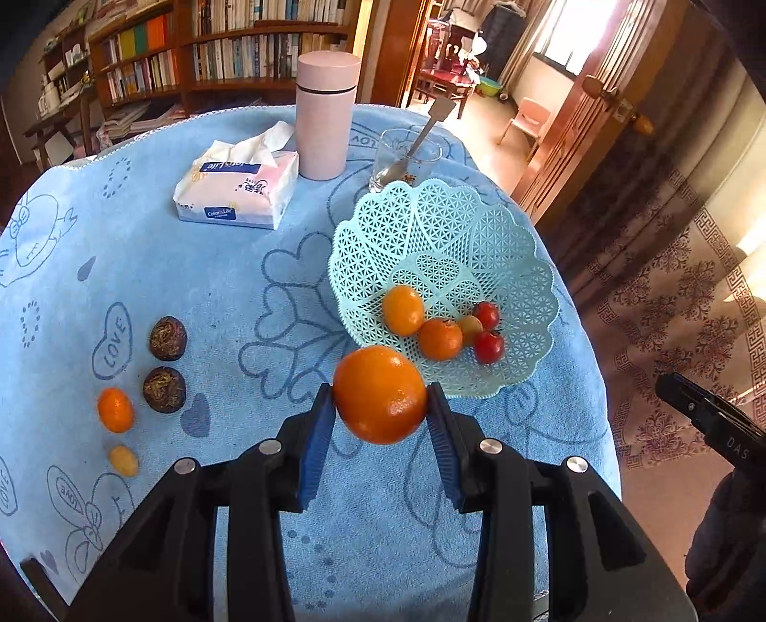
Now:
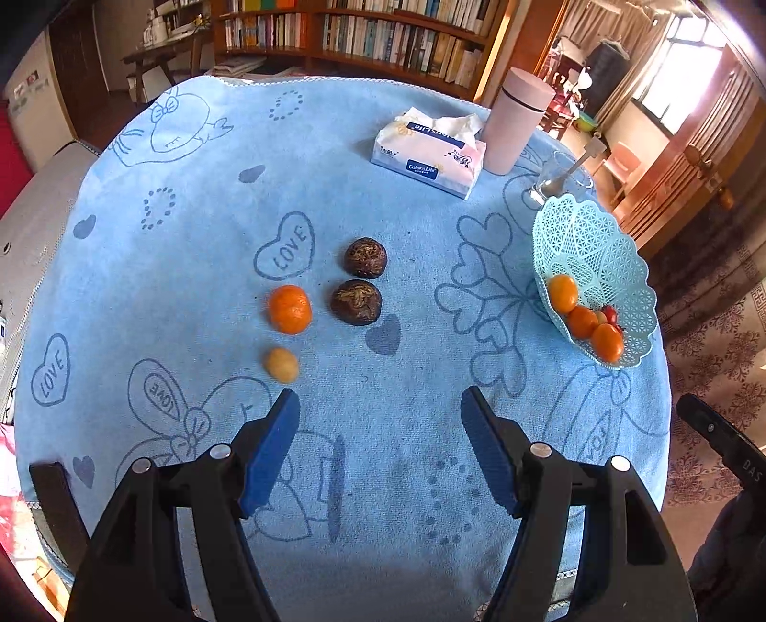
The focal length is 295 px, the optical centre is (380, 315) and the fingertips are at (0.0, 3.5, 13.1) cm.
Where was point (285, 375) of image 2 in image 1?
[129, 469]
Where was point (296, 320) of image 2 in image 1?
[117, 421]
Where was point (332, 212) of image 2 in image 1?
[142, 292]
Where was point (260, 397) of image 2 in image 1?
[122, 489]
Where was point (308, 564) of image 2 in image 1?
out of view
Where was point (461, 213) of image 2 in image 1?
[269, 248]
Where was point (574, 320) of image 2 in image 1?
[425, 340]
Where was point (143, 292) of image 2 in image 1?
[34, 408]
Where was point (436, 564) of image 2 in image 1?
out of view
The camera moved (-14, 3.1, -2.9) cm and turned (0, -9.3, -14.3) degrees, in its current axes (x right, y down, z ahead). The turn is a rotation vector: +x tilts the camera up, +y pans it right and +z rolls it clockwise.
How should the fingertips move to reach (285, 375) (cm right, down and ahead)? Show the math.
In image 1: (129, 469)
Lens distortion: too large to triangulate
Estimated depth ~ 21.2 cm
Right of the camera ~ -7.2 cm
Down from the camera ~ 4.5 cm
Offset = (right, down, depth) - fingertips = (-7.2, 4.5, 21.2) - (0.0, 3.5, 13.1) = (-7.2, 1.0, 8.1) cm
If I closed now, would that point be between the fingertips? no
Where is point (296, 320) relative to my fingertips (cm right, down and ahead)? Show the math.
In image 1: (117, 421)
Lens distortion: too large to triangulate
Estimated depth ~ 22.0 cm
Right of the camera = (x - centre x) * depth / focal length = (296 - 380) * 22.0 / 295 = -6.3 cm
Down from the camera = (y - centre y) * depth / focal length = (320 - 315) * 22.0 / 295 = 0.4 cm
Offset = (right, down, depth) - fingertips = (-6.3, 0.4, 22.0) - (0.0, 3.5, 13.1) = (-6.3, -3.1, 8.9) cm
If I closed now, would that point be between the fingertips? no
